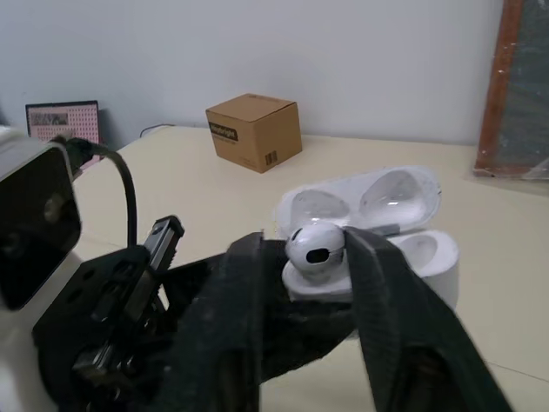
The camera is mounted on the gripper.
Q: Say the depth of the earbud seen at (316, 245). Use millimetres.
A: 97 mm.
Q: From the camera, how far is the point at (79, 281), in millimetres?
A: 120 mm.
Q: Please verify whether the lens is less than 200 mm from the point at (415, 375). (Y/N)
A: Y.
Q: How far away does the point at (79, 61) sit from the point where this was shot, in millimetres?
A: 852 mm.
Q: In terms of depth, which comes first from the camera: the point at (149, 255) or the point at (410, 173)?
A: The point at (410, 173).
